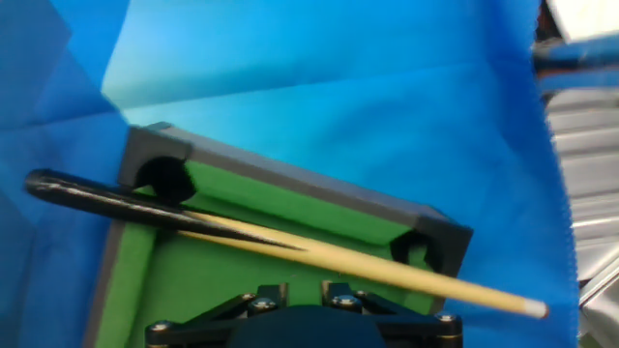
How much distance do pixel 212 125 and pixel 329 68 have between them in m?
0.103

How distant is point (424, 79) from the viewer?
1.153 ft

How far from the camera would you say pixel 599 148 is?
37.4cm

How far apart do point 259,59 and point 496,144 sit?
206mm

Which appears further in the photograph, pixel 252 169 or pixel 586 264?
pixel 586 264

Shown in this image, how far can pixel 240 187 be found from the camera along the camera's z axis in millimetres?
281

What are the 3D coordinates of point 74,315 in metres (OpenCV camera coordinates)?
(-0.193, 0.118, 0.357)

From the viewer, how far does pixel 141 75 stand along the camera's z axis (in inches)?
13.18

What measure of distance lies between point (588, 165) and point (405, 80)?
177 millimetres

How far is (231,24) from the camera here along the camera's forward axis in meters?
0.334

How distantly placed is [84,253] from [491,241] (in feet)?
1.105

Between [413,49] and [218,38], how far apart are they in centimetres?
15.3

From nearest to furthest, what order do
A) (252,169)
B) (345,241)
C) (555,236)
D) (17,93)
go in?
(252,169), (345,241), (17,93), (555,236)

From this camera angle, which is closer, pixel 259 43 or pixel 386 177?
pixel 259 43

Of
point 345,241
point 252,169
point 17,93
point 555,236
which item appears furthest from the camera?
point 555,236

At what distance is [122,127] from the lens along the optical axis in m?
0.339

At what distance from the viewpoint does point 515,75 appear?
1.087ft

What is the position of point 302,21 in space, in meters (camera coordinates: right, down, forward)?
(-0.008, -0.114, 0.337)

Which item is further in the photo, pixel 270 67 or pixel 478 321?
pixel 478 321

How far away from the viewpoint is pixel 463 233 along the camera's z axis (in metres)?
0.297

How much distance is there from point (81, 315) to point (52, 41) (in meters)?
0.217

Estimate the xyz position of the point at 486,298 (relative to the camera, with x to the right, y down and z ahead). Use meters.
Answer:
(0.117, 0.086, 0.295)

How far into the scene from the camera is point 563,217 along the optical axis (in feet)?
1.152
